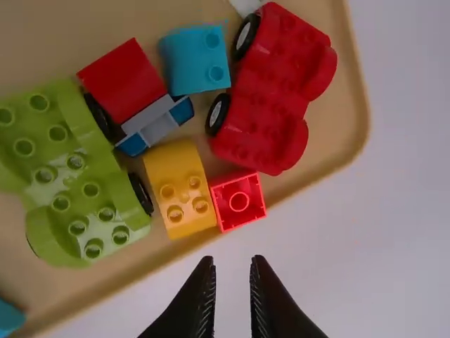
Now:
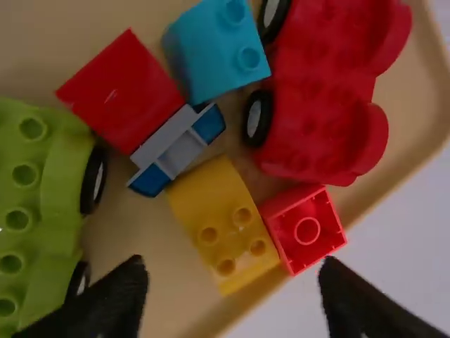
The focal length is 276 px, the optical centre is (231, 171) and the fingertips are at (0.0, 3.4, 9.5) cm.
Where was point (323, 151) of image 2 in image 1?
[260, 147]
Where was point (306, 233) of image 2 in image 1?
[238, 203]
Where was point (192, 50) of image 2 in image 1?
[178, 59]
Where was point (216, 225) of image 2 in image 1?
[174, 186]
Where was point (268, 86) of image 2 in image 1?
[230, 93]
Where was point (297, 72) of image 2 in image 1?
[250, 87]
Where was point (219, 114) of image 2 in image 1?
[190, 105]
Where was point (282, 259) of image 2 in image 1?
[217, 219]
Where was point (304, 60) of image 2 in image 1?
[256, 80]
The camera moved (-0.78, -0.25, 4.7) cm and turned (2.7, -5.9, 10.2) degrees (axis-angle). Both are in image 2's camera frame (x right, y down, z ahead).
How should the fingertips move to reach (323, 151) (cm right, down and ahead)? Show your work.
Match in image 1: (260, 147)
Lens distortion: small
Corrected for the turn = (260, 147) rotated by (-2.7, 5.9, -10.2) degrees = (285, 152)
Parallax in x = 285 - 323 = -38 px
Pixels from centre = 285 - 231 = 54 px
Depth = (focal length * move right - pixels from centre * move ahead) / parallax = (276 * (-0.78) - 54 * 4.7) / (-38) = (-215.28 - 253.8) / (-38) = -469.08 / (-38) = 12.3 cm
Right of the camera = (x - centre x) * depth / focal length = (323 - 231) * 12.3 / 276 = 4.1 cm
Down from the camera = (y - centre y) * depth / focal length = (151 - 171) * 12.3 / 276 = -0.9 cm
Offset = (right, down, depth) - fingertips = (4.1, -0.9, 12.3) - (0.0, 3.4, 9.5) = (4.1, -4.3, 2.8) cm
Would the fingertips close on that exact spot? no
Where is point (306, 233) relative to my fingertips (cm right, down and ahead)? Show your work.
Match in image 1: (238, 203)
Lens distortion: small
Corrected for the turn = (238, 203) rotated by (-2.7, 5.9, -10.2) degrees = (273, 212)
Parallax in x = 273 - 306 = -33 px
Pixels from centre = 273 - 231 = 42 px
Depth = (focal length * move right - pixels from centre * move ahead) / parallax = (276 * (-0.78) - 42 * 4.7) / (-33) = (-215.28 - 197.4) / (-33) = -412.68 / (-33) = 12.5 cm
Right of the camera = (x - centre x) * depth / focal length = (306 - 231) * 12.5 / 276 = 3.4 cm
Down from the camera = (y - centre y) * depth / focal length = (233 - 171) * 12.5 / 276 = 2.8 cm
Offset = (right, down, depth) - fingertips = (3.4, 2.8, 12.5) - (0.0, 3.4, 9.5) = (3.4, -0.6, 3.0) cm
Would the fingertips close on that exact spot? no
